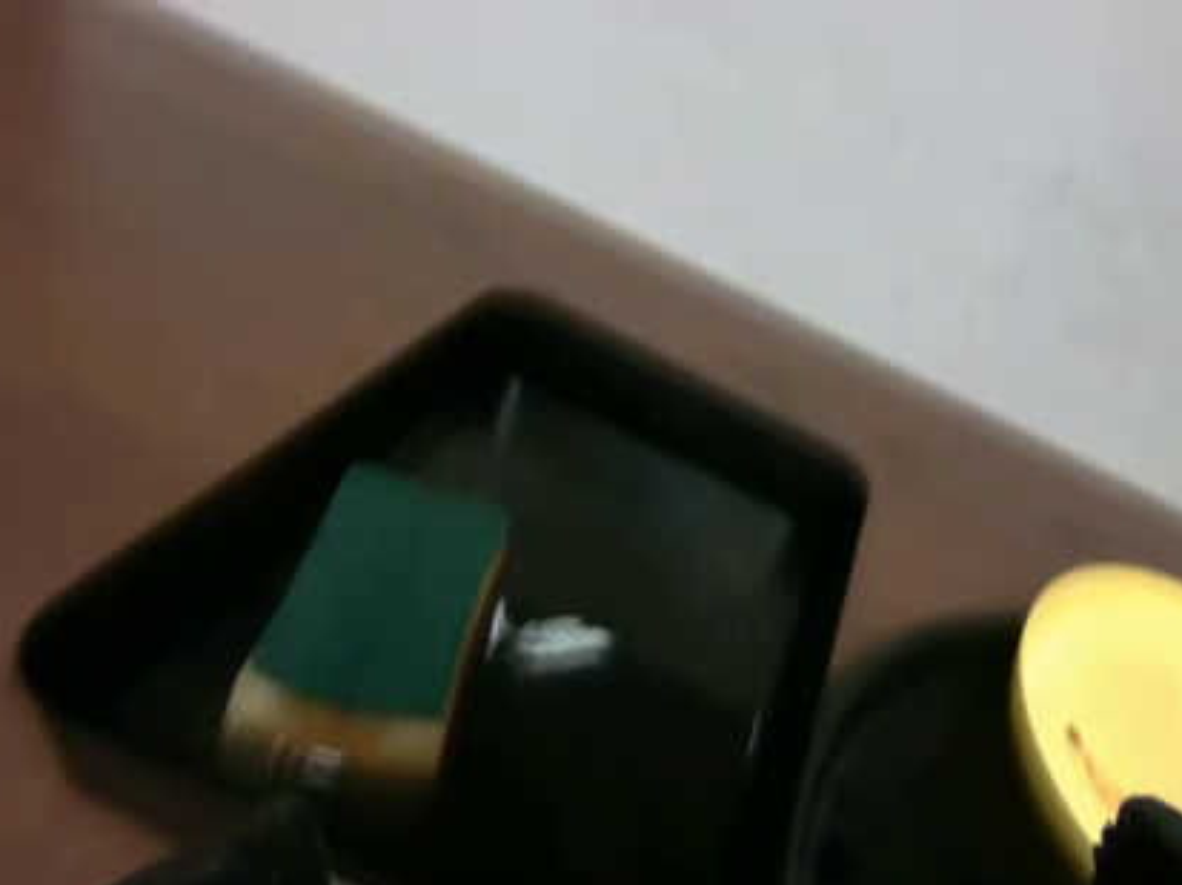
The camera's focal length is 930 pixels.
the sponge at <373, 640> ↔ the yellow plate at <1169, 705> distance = 334 mm
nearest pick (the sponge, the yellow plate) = The sponge
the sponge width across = 53 mm
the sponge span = 97 mm
